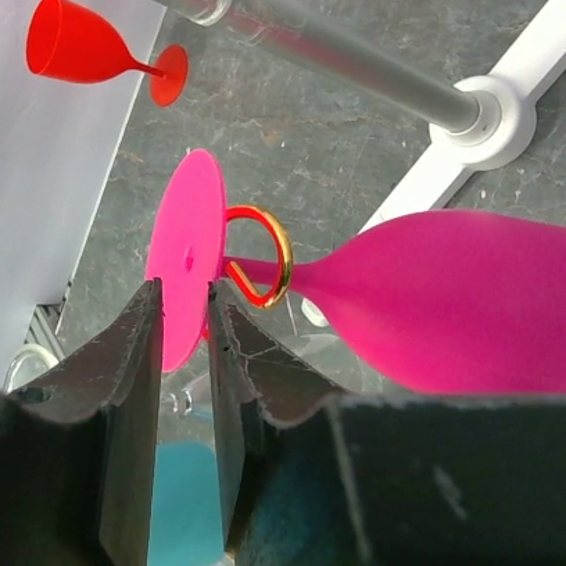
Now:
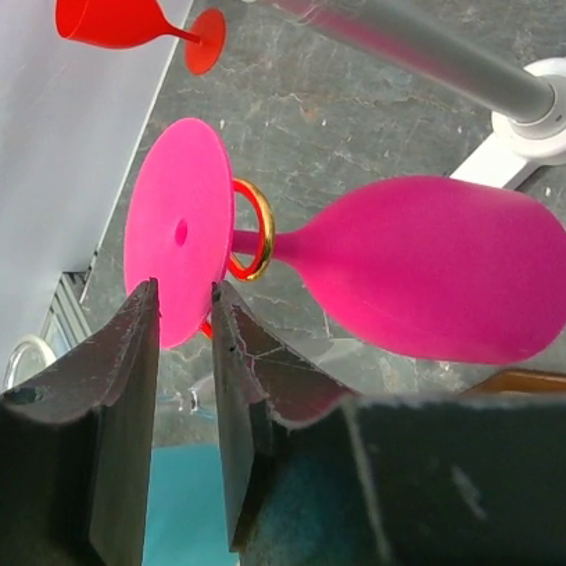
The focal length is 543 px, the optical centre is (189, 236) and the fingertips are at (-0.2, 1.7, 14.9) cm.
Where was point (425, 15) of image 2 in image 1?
[368, 43]
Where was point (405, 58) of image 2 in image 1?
[355, 79]
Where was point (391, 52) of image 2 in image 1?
[342, 72]
